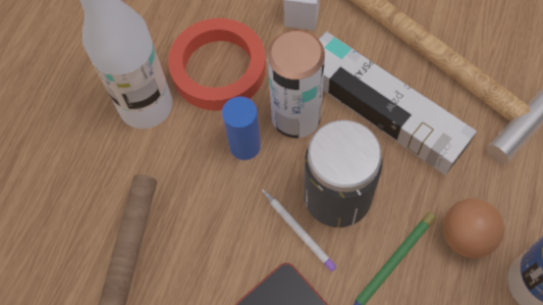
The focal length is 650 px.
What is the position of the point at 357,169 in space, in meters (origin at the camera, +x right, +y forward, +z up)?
(0.075, 0.565, -0.014)

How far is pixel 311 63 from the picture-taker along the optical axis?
58.6cm

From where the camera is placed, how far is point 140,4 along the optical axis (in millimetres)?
784

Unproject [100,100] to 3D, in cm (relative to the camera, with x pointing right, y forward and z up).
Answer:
(-19.1, 73.1, 5.8)

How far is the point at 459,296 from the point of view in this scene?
63.0cm

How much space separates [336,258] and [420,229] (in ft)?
0.29

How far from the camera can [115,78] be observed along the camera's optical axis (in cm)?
61.8

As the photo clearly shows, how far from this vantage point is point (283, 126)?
68.0cm

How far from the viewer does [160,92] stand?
2.218 ft

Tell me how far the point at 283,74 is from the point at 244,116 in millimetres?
66

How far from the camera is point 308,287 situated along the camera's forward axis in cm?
63.1

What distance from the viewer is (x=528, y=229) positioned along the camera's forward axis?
0.65 meters

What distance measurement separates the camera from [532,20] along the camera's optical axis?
756 mm

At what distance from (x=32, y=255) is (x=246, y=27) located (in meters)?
0.33

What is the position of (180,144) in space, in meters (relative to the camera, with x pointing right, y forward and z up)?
(-0.098, 0.706, 0.009)
